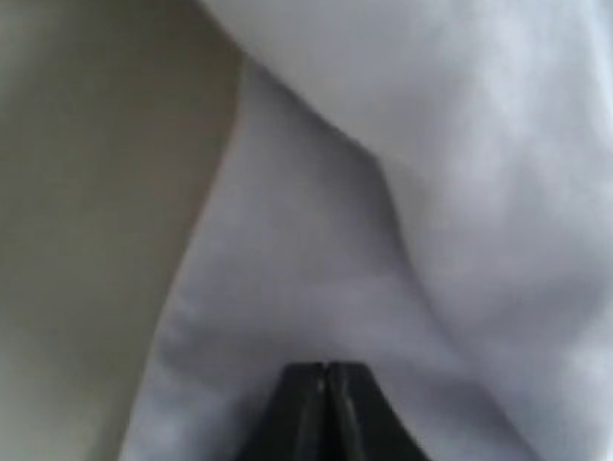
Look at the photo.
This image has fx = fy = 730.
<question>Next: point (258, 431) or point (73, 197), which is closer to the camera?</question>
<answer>Point (258, 431)</answer>
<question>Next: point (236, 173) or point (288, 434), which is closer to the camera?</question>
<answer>Point (288, 434)</answer>
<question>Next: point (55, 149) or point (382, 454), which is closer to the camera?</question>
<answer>Point (382, 454)</answer>
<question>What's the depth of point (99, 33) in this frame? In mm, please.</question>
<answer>About 124 millimeters</answer>
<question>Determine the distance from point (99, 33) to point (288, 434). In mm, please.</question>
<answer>About 74 millimeters</answer>
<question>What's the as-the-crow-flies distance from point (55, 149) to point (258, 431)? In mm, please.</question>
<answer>About 58 millimeters</answer>
